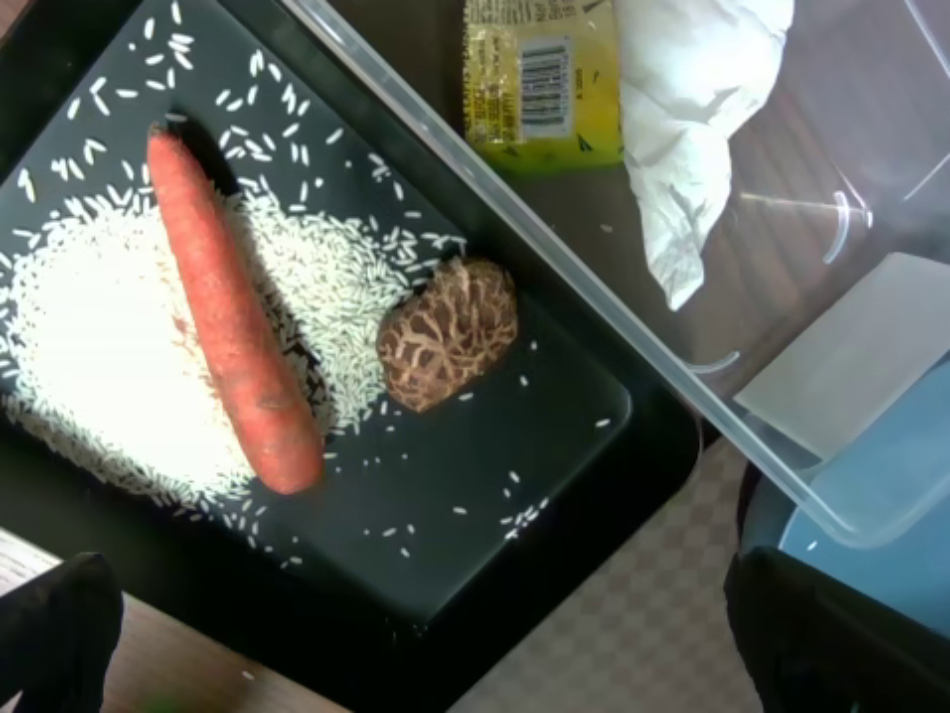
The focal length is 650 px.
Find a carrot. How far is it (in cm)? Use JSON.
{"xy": [233, 316], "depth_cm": 22.2}
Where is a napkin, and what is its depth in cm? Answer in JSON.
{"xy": [690, 98], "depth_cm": 22.6}
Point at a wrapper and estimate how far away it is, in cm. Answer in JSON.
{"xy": [541, 78], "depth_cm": 21.0}
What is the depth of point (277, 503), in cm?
27.4
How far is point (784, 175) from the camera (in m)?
0.268
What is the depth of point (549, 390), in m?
0.280
